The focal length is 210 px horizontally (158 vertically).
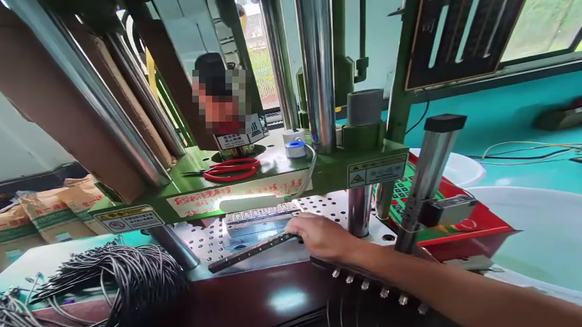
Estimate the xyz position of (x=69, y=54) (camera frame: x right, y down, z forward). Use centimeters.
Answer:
(-22.4, -14.8, 20.0)

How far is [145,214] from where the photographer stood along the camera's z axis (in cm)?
26.1

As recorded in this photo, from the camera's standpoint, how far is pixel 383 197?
455 mm

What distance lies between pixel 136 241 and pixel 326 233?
0.545 metres

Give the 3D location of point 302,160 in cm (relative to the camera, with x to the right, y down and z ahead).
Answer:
(1.6, -0.6, 33.6)

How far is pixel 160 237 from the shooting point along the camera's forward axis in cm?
33.1

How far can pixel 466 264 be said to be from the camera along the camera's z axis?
485 mm

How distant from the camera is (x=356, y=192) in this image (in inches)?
15.15

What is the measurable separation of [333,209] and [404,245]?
0.618 feet

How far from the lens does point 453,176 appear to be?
121.5 cm

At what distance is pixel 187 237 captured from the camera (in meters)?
0.463

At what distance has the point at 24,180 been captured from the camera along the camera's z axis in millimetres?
1420

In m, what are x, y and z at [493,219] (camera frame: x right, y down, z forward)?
(0.407, 0.158, 0.507)

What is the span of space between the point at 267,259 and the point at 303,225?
143 mm

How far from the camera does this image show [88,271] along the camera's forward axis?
375 millimetres
